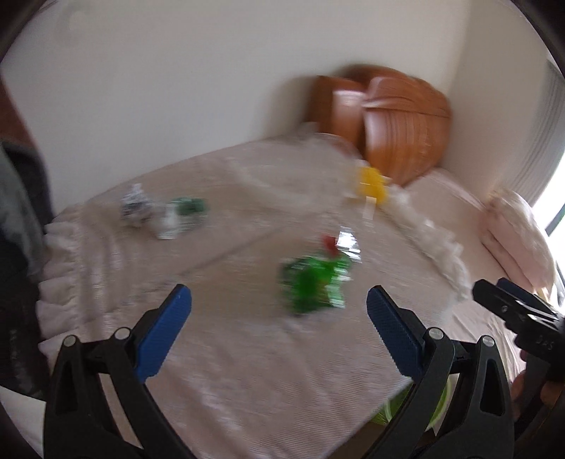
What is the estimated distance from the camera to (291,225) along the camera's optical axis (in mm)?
352

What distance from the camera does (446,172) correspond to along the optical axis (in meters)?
1.312

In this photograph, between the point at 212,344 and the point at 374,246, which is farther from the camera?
the point at 374,246

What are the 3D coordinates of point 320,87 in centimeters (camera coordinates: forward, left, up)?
(47.2, -10.7, 37.1)

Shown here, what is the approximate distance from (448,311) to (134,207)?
562 millimetres

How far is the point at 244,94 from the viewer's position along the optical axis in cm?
43.1

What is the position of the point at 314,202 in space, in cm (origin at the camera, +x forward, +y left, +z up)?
(39.4, -6.5, 5.0)

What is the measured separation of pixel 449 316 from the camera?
0.887 ft

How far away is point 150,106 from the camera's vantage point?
32.7cm

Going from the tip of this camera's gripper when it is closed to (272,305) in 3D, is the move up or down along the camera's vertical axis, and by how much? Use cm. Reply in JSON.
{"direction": "down", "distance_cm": 6.0}

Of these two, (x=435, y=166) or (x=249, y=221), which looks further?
(x=435, y=166)

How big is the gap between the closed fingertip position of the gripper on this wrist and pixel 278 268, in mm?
168

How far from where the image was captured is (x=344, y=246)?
0.293 metres

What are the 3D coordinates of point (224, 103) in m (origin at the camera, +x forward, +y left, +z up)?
(0.421, 0.124, 0.286)

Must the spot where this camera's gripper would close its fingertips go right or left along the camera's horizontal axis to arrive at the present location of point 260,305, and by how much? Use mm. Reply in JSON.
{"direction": "left", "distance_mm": 23}

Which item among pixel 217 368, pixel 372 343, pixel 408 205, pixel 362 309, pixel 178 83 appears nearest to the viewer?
pixel 217 368

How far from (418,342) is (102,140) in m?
0.525

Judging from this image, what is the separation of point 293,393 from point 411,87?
1016mm

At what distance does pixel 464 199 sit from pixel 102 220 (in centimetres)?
185.5

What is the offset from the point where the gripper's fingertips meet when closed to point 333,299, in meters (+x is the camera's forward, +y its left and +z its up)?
(0.103, -0.062, -0.044)

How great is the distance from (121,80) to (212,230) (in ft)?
1.137

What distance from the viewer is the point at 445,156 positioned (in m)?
1.327

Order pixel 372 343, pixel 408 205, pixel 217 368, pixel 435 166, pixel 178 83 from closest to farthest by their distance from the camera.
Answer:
1. pixel 217 368
2. pixel 372 343
3. pixel 178 83
4. pixel 408 205
5. pixel 435 166

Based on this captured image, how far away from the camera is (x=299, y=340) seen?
237mm

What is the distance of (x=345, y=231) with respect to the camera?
14.13 inches

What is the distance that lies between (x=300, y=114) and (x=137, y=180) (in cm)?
46.3

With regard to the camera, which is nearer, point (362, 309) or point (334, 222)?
point (362, 309)
